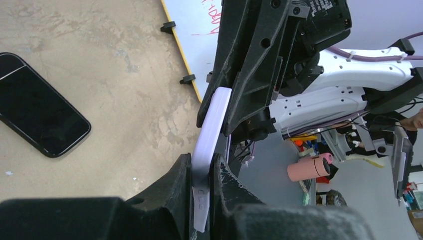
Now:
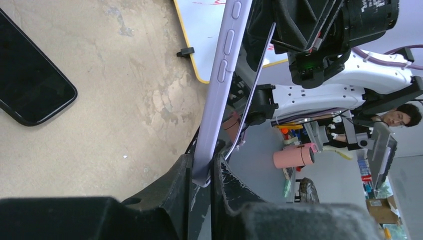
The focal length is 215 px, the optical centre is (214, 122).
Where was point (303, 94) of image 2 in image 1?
[299, 104]
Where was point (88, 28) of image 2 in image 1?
[99, 70]
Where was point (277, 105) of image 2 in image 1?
[274, 119]
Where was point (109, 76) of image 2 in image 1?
[118, 109]
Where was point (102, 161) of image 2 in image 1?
[114, 184]
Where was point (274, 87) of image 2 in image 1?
[270, 102]
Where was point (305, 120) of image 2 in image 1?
[318, 130]
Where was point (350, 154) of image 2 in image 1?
[381, 162]
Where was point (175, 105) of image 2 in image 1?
[180, 128]
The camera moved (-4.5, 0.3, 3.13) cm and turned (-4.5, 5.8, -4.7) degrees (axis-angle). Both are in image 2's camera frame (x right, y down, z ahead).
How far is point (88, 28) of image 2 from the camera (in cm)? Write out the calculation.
In image 1: (99, 70)
Lens distortion: small
With the camera's turn undone = (99, 70) rotated by (4.5, -5.8, 4.7) degrees = (72, 37)
Shift in x = 72 - 88 = -16 px
Pixels from centre = 72 - 214 = -142 px
Depth = (focal length × move right - pixels from centre × move ahead) / shift = (215 × (-4.5) - (-142) × 3.13) / (-16) = (-967.5 - (-444.46)) / (-16) = -523.04 / (-16) = 32.7 cm
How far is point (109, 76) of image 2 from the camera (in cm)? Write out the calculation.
In image 1: (118, 109)
Lens distortion: small
With the camera's turn undone = (118, 109) rotated by (4.5, -5.8, 4.7) degrees = (92, 82)
Shift in x = 92 - 109 = -17 px
Pixels from centre = 92 - 214 = -122 px
Depth = (focal length × move right - pixels from centre × move ahead) / shift = (215 × (-4.5) - (-122) × 3.13) / (-17) = (-967.5 - (-381.86)) / (-17) = -585.64 / (-17) = 34.4 cm
